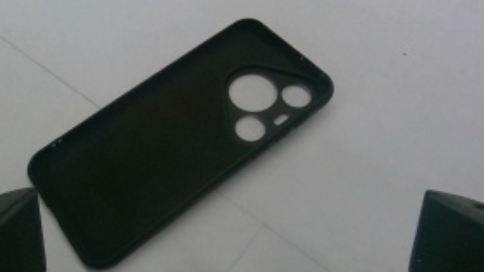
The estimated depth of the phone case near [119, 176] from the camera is 21 centimeters.
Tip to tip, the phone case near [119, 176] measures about 17 centimeters.
